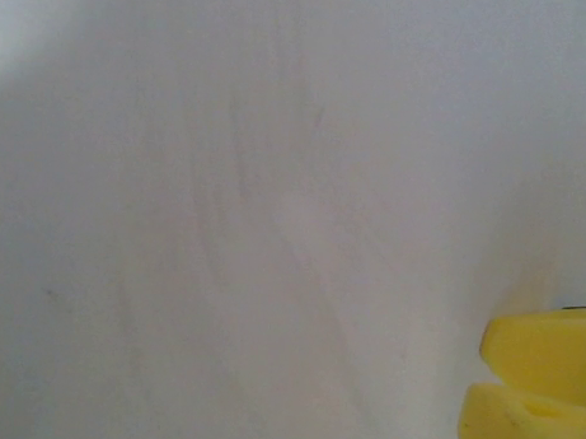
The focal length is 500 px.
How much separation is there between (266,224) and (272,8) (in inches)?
1.87

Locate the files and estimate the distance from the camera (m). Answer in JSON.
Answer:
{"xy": [243, 204], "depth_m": 0.112}

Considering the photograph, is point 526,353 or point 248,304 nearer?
point 248,304

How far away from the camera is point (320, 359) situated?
0.428 feet

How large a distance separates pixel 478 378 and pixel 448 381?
0.054 feet

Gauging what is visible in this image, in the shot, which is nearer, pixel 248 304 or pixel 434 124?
pixel 248 304

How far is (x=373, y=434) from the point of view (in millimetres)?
147

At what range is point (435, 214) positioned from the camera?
0.149 meters

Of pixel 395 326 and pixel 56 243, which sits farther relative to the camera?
pixel 395 326

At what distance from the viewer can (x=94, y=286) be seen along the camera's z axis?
94 mm

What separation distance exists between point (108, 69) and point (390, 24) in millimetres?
73

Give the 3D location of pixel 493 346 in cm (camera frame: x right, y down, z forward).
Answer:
(5.9, 3.8, 14.7)

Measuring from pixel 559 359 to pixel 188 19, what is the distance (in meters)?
0.120

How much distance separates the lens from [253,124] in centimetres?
11.1

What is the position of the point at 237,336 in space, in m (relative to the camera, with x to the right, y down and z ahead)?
(-0.013, 0.027, 0.115)

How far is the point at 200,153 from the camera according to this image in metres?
0.105

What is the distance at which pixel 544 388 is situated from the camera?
0.426 ft

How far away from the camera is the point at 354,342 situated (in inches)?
5.38
